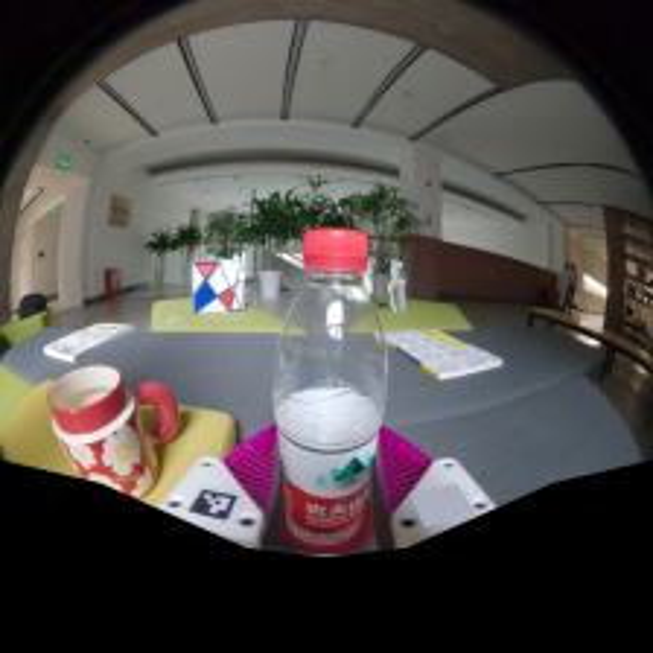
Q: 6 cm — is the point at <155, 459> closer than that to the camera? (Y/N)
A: N
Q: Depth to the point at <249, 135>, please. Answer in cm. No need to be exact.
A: I'd say 351 cm.
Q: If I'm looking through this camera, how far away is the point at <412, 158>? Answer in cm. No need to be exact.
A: Looks like 373 cm.
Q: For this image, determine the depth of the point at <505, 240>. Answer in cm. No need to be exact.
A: About 680 cm from the camera.
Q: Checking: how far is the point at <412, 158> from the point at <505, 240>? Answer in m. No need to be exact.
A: Just about 5.54 m.
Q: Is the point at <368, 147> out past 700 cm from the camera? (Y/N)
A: N
